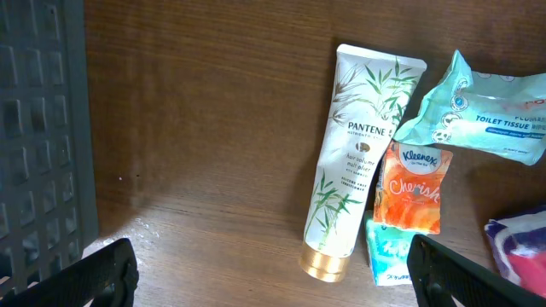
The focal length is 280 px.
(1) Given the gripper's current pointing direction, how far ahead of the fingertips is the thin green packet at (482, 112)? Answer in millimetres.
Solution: 132 millimetres along the approach axis.
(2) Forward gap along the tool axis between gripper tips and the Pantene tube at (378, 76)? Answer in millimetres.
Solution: 169 millimetres in the pointing direction.
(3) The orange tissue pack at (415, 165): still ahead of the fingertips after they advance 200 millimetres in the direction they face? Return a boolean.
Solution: false
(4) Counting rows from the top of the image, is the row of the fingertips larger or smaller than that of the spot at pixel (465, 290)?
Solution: The row number is smaller for the fingertips.
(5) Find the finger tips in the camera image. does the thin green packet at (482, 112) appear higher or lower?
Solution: In the camera image, the thin green packet at (482, 112) appears higher than the finger tips.
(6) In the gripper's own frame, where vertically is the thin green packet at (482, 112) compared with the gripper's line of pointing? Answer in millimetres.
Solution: Target offset 9 millimetres up.
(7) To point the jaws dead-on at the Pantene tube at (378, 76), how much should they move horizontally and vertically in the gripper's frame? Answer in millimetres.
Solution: The sideways and vertical offset from the gripper's axis to the Pantene tube at (378, 76) is 89 millimetres to the right and 28 millimetres up.
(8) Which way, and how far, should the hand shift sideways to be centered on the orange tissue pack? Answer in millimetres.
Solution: Roughly 123 millimetres to the right.
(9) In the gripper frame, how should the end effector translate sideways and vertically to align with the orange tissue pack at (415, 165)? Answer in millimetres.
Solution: Move the gripper 123 millimetres to the right and 41 millimetres down.
